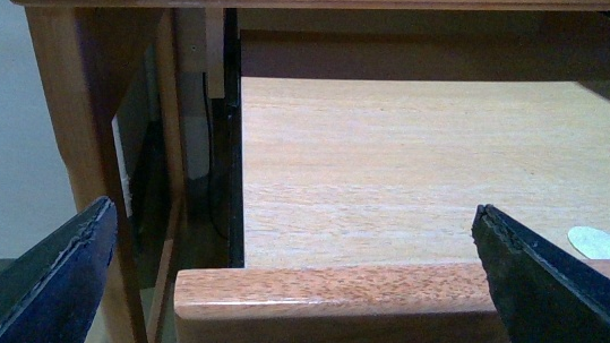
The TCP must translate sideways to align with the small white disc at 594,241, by 143 millimeters right.
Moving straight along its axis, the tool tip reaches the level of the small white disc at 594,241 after 68 millimeters.
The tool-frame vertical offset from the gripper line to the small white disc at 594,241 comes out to 76 millimeters down.
